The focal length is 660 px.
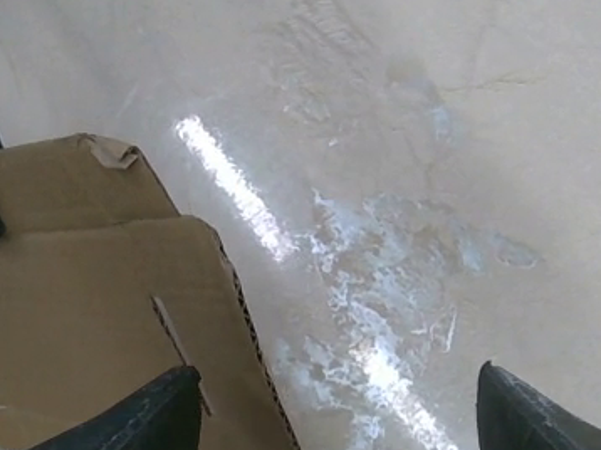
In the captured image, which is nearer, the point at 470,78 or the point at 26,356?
the point at 26,356

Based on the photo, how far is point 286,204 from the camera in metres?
0.338

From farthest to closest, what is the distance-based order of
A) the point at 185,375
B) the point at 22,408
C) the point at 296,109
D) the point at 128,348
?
the point at 296,109 → the point at 22,408 → the point at 128,348 → the point at 185,375

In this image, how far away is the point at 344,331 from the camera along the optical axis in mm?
319

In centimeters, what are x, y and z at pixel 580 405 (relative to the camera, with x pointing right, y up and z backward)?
(13.6, -8.7, -30.6)

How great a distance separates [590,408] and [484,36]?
203 mm

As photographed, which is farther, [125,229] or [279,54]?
[279,54]

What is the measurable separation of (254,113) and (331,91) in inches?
1.65

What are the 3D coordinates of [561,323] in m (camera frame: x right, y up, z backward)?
(0.130, -0.049, -0.318)

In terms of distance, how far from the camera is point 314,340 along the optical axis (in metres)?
0.318

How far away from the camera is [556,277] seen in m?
0.324

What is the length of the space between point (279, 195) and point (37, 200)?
0.183m

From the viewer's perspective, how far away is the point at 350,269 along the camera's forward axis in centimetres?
32.8

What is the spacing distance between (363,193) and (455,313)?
7.6 cm

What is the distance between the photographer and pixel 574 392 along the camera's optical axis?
308mm

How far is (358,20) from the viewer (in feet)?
1.202

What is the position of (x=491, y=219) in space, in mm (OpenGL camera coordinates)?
(97, 3, -334)

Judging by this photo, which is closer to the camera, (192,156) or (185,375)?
(185,375)

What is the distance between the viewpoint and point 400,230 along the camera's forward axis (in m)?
0.333

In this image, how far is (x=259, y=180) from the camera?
0.342 m

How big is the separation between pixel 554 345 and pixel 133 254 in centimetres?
23.3

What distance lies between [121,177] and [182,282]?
0.027 meters

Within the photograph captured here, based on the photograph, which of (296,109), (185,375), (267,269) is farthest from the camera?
(296,109)
